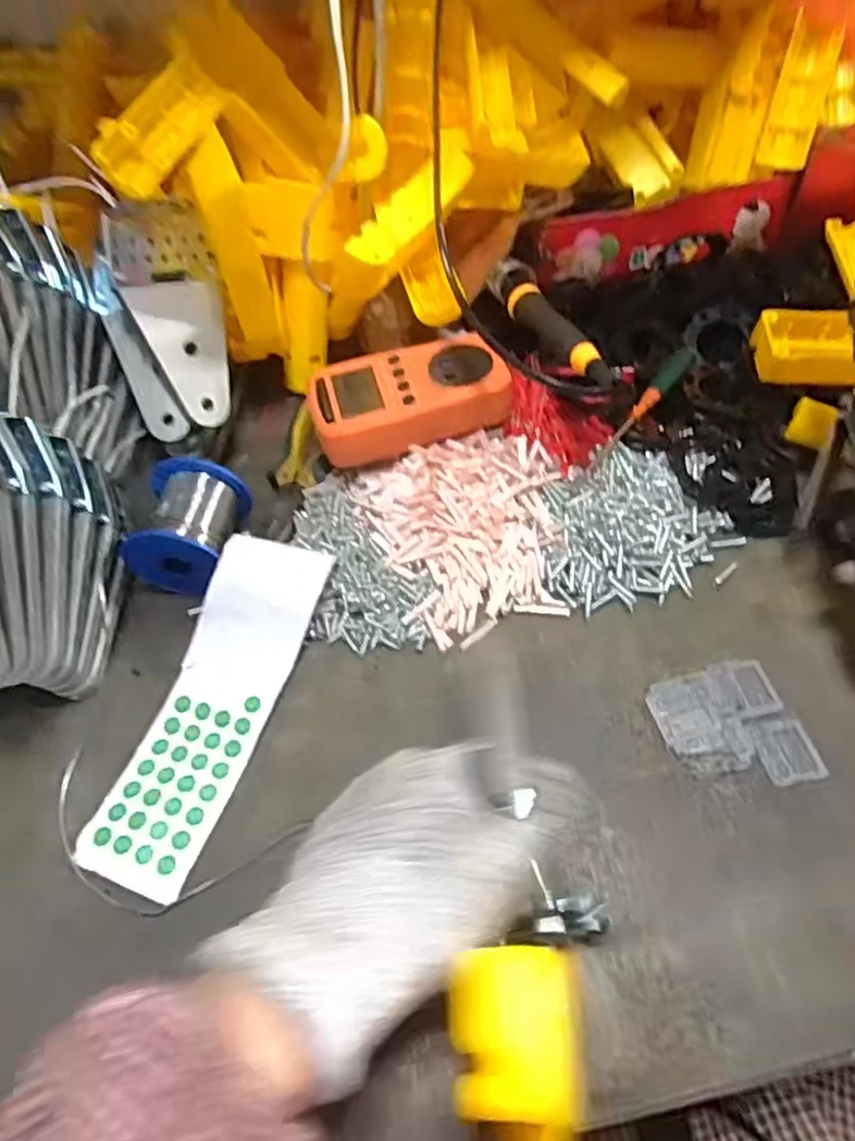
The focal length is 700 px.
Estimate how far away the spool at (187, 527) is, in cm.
44.3
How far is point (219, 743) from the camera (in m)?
0.370
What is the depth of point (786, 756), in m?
0.361
